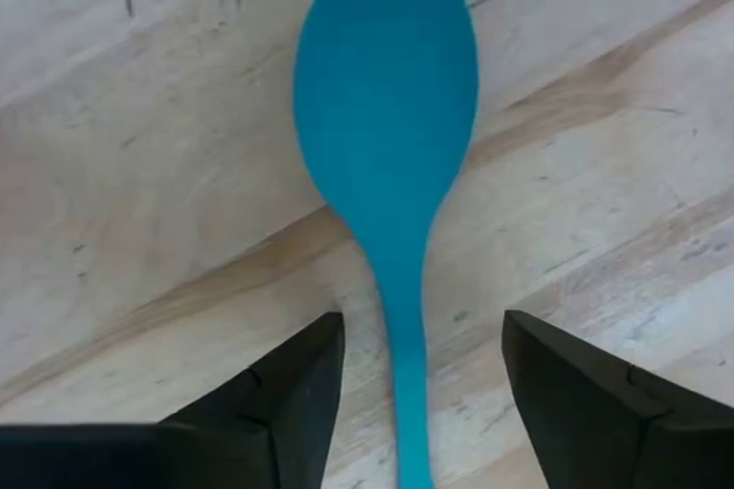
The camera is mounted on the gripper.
[INFO] depth at the spoon at 390,150: 9 cm.
[INFO] planar fingertip move to the spoon at 390,150: Left by 1 cm, then up by 4 cm.
